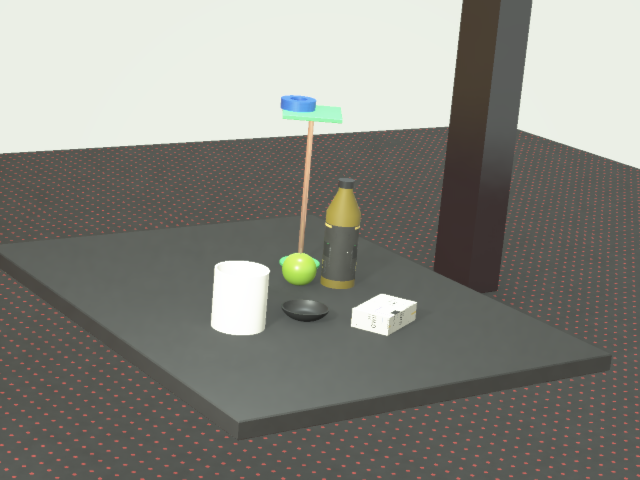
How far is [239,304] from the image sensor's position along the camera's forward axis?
2493 millimetres

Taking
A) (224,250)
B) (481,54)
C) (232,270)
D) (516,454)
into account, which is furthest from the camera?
(481,54)

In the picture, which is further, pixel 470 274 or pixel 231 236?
pixel 470 274

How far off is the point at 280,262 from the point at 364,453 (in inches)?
58.62

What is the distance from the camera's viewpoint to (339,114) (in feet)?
9.244

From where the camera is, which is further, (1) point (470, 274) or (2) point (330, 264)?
(1) point (470, 274)

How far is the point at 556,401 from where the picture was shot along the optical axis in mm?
4774

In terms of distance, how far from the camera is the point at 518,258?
629.4cm

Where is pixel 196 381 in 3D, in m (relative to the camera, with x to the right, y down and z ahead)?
(-0.185, 0.212, 2.294)

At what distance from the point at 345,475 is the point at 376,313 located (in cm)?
163.0

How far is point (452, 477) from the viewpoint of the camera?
416.2 centimetres

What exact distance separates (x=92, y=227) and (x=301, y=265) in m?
3.566

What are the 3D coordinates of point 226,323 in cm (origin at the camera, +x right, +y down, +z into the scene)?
(-15.3, 13.7, 250.6)

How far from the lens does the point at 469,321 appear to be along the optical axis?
8.771 ft

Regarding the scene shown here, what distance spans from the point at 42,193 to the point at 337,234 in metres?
4.089

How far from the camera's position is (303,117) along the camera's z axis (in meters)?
2.774

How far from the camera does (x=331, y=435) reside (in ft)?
14.335
